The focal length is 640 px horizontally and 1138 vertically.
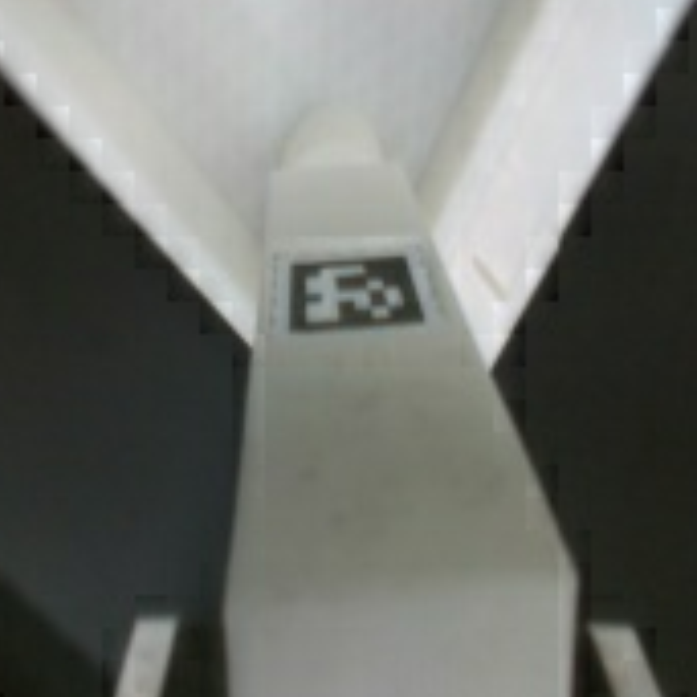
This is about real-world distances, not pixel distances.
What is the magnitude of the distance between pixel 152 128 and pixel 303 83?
0.140ft

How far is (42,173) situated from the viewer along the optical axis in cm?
18.9

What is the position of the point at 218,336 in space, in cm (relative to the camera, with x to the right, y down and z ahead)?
(-4.2, -0.2, 20.4)

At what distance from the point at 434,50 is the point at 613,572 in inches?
4.91

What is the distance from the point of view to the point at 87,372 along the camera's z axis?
20.6 centimetres

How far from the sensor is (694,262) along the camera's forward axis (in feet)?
0.66

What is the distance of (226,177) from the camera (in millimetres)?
188

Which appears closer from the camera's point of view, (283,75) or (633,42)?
(633,42)

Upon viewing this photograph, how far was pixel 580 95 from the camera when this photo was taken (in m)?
0.16

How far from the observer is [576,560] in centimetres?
22.8

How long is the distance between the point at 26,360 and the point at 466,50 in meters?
0.15

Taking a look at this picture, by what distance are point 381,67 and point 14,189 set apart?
111 mm

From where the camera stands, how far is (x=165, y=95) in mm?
182

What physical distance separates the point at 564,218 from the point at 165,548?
0.14m

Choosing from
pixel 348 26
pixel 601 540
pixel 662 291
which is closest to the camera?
pixel 348 26

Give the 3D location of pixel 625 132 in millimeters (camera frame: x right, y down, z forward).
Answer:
(82, -36, 191)

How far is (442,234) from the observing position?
0.550ft

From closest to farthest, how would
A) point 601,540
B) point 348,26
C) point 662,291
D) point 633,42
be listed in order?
point 633,42
point 348,26
point 662,291
point 601,540

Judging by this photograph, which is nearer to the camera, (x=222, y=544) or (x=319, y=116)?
(x=319, y=116)

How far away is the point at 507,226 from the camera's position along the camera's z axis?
0.17 metres

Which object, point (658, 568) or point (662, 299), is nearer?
point (662, 299)

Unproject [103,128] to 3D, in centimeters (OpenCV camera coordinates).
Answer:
(-6.1, -3.1, 16.0)
